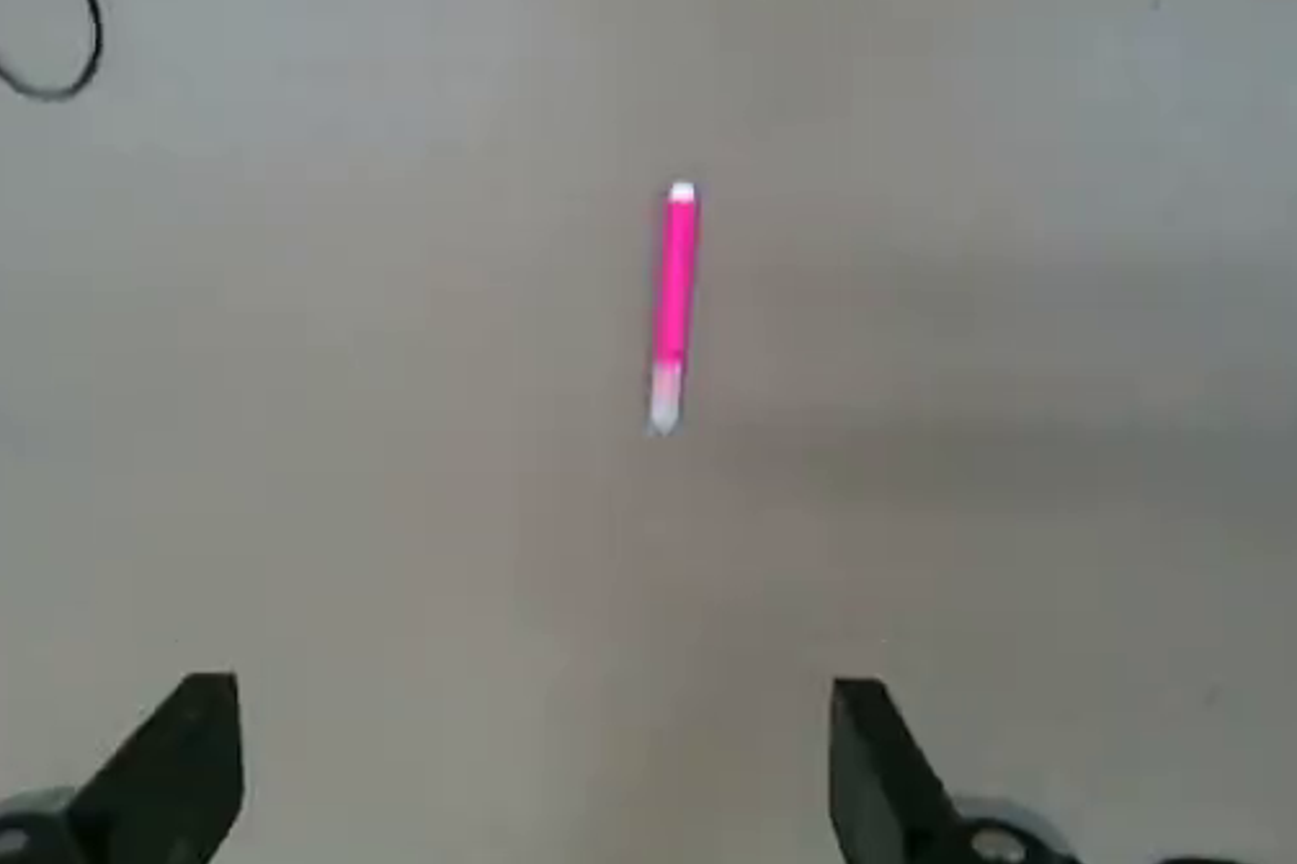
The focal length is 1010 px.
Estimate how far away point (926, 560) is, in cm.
58.5
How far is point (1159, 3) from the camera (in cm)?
51.8
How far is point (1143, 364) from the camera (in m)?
0.556
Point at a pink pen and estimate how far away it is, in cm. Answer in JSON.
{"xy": [679, 243], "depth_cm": 54.5}
